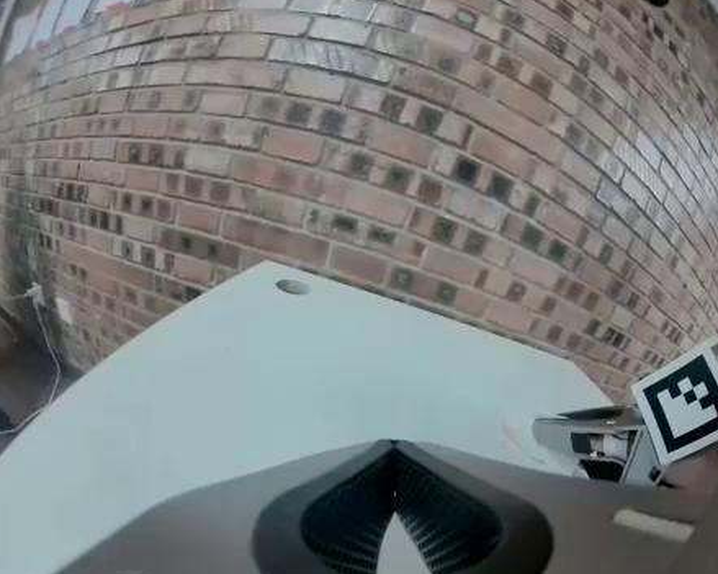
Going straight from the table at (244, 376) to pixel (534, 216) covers 56.0 centimetres.
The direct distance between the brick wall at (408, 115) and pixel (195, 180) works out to 43.9 centimetres.
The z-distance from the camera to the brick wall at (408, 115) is 40.4 centimetres.
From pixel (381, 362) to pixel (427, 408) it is 8.0 centimetres.
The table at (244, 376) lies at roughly 20.4 centimetres from the camera.
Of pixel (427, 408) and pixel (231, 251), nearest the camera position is pixel (427, 408).
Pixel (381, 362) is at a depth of 28.7 centimetres.
